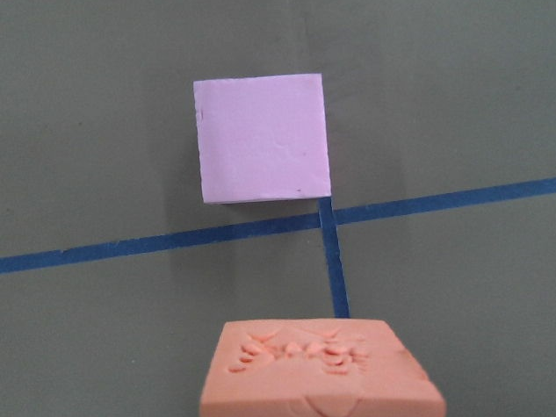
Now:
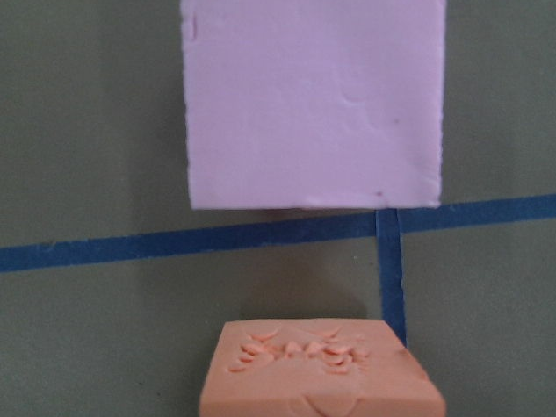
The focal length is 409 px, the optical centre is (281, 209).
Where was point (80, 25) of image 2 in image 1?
[134, 110]
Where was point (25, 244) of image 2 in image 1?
[100, 243]
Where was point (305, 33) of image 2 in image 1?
[256, 114]
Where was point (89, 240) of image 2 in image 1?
[140, 238]
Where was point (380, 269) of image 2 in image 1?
[324, 248]
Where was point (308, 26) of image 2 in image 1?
[257, 111]
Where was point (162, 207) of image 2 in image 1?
[184, 216]
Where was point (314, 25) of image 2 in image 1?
[260, 110]
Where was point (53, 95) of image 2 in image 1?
[118, 151]
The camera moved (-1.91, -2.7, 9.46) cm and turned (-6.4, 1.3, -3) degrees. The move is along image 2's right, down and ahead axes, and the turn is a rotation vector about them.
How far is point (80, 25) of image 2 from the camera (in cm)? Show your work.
Same point in image 1: (134, 110)
Lens distortion: small
Without the rotation = (134, 110) rotated by (6.4, -1.3, 3) degrees = (125, 51)
Parallax in x = 125 − 80 = 45 px
Pixels from centre = 125 − 281 = -156 px
Depth = (focal length × move right − pixels from centre × move ahead) ÷ parallax = (409 × (-1.91) − (-156) × 9.46) ÷ 45 = (-781.19 − (-1475.76)) ÷ 45 = 694.57 ÷ 45 = 15.4 cm
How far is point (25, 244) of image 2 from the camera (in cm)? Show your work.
Same point in image 1: (100, 243)
Lens distortion: small
Without the rotation = (100, 243) rotated by (6.4, -1.3, 3) degrees = (89, 188)
Parallax in x = 89 − 25 = 64 px
Pixels from centre = 89 − 281 = -192 px
Depth = (focal length × move right − pixels from centre × move ahead) ÷ parallax = (409 × (-1.91) − (-192) × 9.46) ÷ 64 = (-781.19 − (-1816.32)) ÷ 64 = 1035.13 ÷ 64 = 16.2 cm
